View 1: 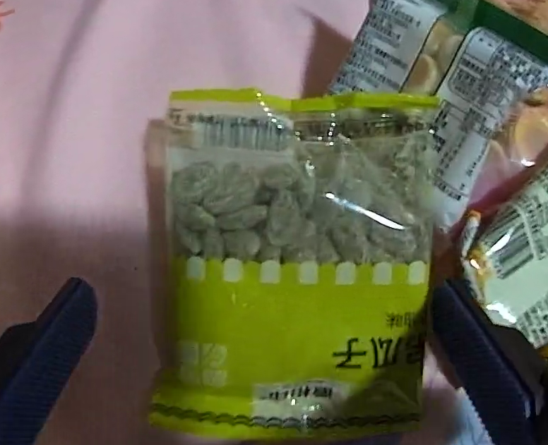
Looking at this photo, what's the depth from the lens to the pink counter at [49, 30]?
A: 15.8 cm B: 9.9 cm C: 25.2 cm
A

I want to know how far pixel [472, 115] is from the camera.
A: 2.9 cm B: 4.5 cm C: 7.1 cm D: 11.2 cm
D

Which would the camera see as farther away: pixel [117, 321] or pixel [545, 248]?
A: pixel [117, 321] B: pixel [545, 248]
A

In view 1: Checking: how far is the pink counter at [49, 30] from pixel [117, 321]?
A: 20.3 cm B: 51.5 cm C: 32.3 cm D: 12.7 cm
D

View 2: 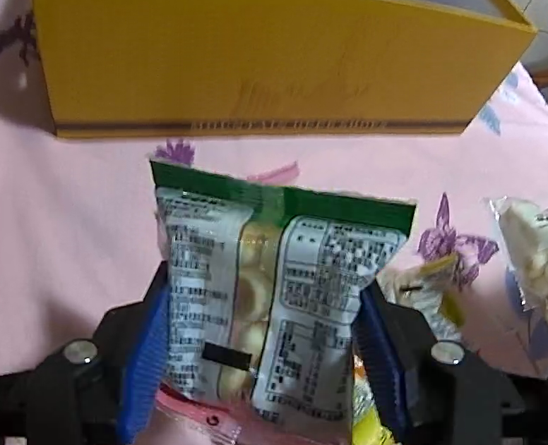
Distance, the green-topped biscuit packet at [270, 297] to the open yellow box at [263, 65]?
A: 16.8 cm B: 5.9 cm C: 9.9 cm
A

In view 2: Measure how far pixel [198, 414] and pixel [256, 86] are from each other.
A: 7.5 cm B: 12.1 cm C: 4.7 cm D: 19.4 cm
D

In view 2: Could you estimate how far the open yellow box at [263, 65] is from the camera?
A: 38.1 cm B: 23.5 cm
B

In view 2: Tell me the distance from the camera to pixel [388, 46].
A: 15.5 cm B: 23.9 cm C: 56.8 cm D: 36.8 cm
B

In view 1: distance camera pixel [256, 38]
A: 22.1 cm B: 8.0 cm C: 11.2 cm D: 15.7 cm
D

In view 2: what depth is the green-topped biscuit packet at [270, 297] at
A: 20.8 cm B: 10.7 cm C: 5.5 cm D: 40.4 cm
B

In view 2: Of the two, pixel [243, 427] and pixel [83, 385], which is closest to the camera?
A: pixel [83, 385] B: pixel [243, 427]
A

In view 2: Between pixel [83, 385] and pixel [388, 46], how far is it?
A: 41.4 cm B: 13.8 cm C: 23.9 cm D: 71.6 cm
C

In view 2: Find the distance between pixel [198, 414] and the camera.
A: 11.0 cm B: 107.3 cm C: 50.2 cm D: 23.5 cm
A

